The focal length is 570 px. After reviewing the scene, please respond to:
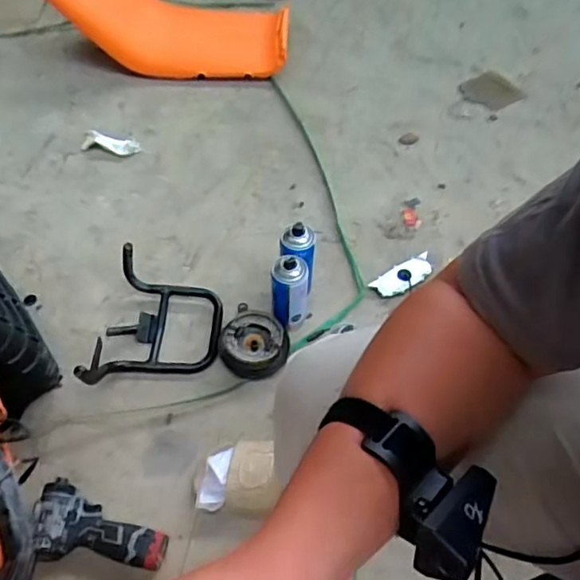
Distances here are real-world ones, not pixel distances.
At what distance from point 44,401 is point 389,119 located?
0.951 meters

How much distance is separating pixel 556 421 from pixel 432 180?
0.921 meters

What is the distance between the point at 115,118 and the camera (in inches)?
49.32

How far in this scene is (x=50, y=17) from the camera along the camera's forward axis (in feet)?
4.440

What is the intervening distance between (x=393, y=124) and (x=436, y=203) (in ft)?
0.764

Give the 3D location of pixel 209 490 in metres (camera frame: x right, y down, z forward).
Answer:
(-0.122, 0.303, 0.865)

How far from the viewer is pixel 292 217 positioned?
1209 mm

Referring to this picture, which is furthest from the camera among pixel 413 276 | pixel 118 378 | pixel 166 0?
pixel 166 0

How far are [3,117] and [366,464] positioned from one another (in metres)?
1.302

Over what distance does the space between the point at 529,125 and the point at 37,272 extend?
1.186 metres

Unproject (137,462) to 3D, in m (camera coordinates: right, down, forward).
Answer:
(-0.247, 0.279, 0.926)

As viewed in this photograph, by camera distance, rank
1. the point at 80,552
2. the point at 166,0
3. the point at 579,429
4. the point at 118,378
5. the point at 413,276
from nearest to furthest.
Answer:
the point at 579,429
the point at 80,552
the point at 118,378
the point at 413,276
the point at 166,0

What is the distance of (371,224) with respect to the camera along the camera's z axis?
1.196m

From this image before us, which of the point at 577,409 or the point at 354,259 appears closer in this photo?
the point at 577,409

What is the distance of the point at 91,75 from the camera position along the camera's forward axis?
1.297 m

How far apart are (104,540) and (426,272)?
72.7 centimetres

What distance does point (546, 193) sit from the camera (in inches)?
14.32

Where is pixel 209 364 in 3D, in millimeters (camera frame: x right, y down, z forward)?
(-141, 131, 1007)

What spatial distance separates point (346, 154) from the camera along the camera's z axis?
1302 millimetres

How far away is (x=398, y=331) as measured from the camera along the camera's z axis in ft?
1.268

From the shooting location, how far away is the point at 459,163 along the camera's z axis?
1314 mm

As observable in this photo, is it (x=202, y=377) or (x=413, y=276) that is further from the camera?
(x=413, y=276)
